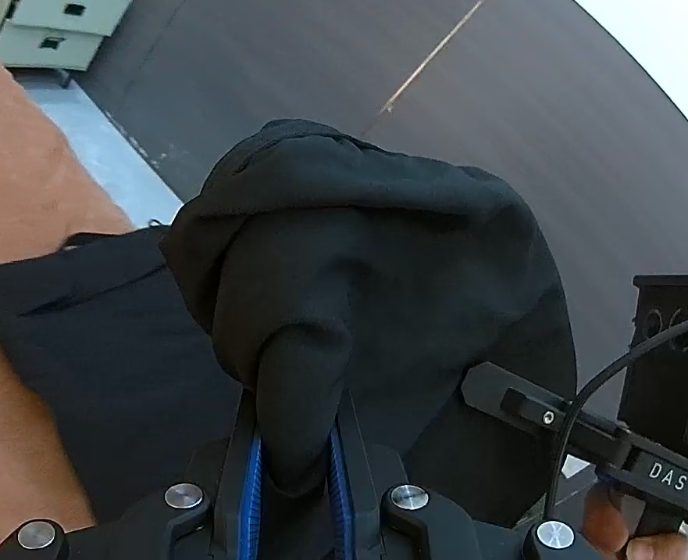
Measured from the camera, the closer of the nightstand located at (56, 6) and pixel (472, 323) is pixel (472, 323).
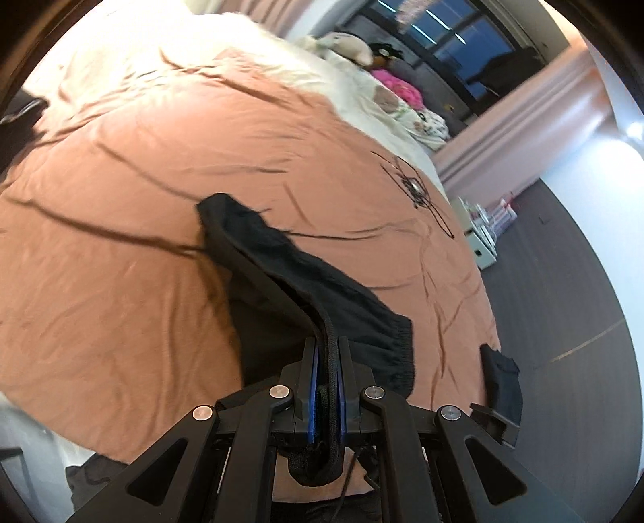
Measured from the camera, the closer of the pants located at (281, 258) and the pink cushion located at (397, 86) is the pants.
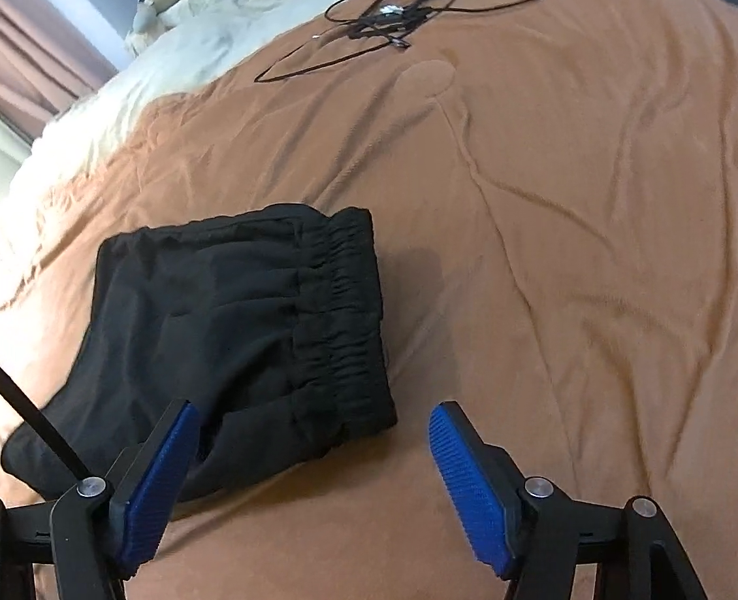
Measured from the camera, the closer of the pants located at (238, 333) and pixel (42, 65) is the pants located at (238, 333).
